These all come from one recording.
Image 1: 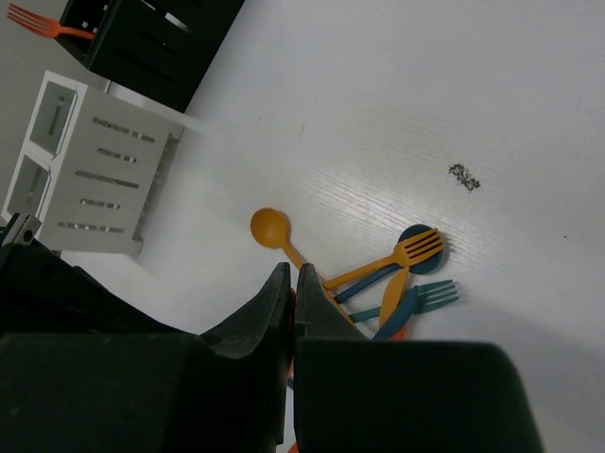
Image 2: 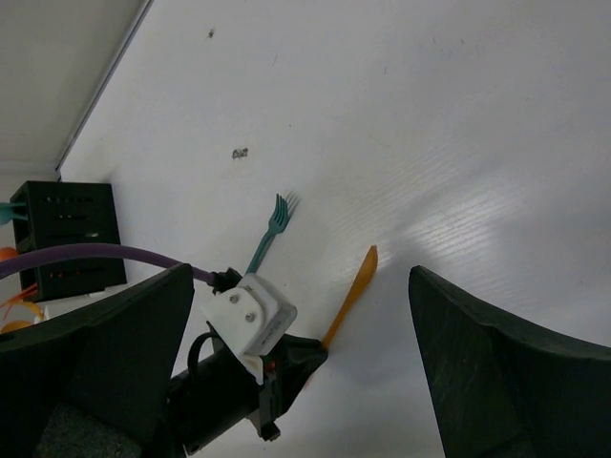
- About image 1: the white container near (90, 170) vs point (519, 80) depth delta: 12.0 cm
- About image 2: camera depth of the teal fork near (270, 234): 42.7 cm
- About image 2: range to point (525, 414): 6.7 cm
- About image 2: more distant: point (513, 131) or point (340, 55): point (340, 55)
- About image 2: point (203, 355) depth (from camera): 53.1 cm
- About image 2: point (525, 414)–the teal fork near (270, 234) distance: 37.2 cm
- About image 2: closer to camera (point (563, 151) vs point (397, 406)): point (563, 151)
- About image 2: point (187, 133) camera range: 52.5 cm
